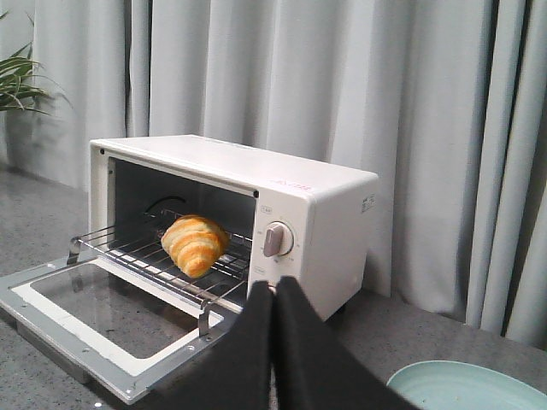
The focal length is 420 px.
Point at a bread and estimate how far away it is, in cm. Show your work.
Pixel: (194, 241)
Endpoints: (174, 263), (214, 222)
Size in pixels = sqrt((214 - 174)**2 + (263 - 222)**2) = 57 px
Physical size ~ 7.3 cm
Depth = focal length * physical size / size in pixels = 420 * 7.3 / 57 = 53.8 cm
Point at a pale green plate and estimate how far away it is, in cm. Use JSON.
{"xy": [438, 384], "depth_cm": 46.8}
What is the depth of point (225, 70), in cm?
76.5
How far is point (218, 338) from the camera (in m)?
0.452
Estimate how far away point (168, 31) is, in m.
0.792
